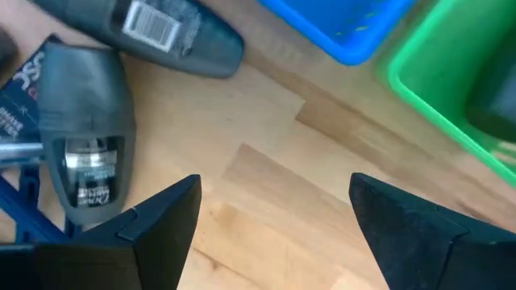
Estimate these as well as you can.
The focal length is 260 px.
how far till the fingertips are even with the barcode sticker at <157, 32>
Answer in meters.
0.045 meters
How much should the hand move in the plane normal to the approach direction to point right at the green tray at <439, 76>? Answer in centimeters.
right by 9.9 centimeters, up by 3.9 centimeters
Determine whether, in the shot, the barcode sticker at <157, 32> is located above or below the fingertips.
above
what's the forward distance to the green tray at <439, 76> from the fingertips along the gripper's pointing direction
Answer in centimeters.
6.5 centimeters
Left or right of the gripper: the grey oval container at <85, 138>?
left
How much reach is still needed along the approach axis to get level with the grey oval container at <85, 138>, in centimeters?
3.0 centimeters
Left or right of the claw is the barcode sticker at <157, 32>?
left
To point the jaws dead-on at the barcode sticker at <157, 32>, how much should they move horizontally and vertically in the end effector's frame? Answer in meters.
left by 0.060 meters, up by 0.062 meters
